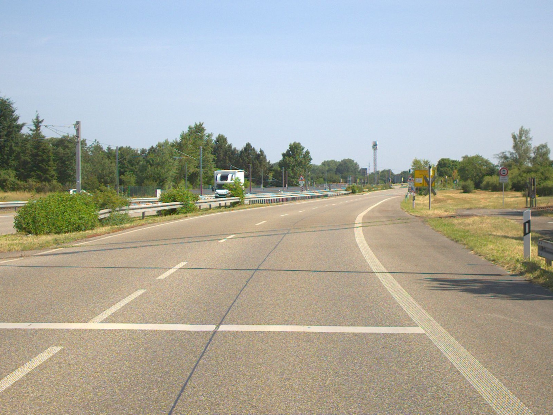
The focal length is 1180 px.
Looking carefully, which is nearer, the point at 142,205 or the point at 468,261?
the point at 468,261

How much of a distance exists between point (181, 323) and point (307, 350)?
8.03 ft

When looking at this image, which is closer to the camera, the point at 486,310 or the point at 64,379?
the point at 64,379

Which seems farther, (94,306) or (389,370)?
(94,306)

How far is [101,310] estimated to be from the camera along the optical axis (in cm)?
1422

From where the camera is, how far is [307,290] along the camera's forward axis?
1703 centimetres

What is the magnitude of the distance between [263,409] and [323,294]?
8.27 meters

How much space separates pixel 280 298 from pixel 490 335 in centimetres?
428

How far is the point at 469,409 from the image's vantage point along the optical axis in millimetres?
8253

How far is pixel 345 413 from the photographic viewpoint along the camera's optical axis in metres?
8.02

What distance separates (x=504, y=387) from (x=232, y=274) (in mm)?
11082

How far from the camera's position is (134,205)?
4866cm

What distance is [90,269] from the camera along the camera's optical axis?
21.0 meters

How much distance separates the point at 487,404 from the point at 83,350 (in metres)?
4.07

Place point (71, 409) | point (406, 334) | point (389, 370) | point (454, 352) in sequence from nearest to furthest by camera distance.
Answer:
1. point (71, 409)
2. point (389, 370)
3. point (454, 352)
4. point (406, 334)

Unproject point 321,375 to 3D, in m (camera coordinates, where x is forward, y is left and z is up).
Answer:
(9.54, -0.36, -1.34)

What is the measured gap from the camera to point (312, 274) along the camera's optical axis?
65.4 feet

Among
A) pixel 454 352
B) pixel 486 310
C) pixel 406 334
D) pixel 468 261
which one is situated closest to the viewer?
pixel 454 352

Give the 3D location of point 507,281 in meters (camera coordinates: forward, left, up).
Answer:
(18.97, -3.70, -1.18)

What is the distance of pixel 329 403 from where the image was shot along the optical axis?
27.5 feet

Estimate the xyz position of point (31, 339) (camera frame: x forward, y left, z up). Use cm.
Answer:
(1164, 241, -128)

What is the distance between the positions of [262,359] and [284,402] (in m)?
2.11

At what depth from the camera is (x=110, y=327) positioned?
1254 cm
